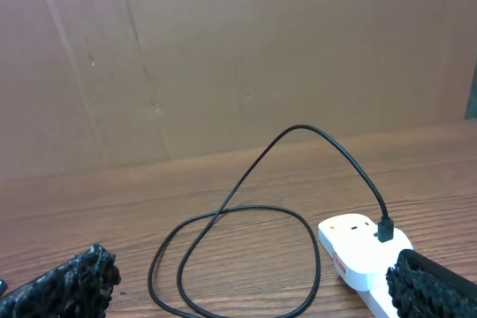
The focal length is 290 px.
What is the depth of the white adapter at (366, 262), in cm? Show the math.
True size ≈ 7.0 cm
Edges: (345, 281), (402, 232)
Size in the image = √((402 - 345)² + (281 - 232)²) = 75 px
Distance = focal length × true size / size in the image = 290 × 7.0 / 75 = 27.1 cm
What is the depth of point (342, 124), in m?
0.631
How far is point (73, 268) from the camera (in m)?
0.076
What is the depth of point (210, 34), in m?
0.545
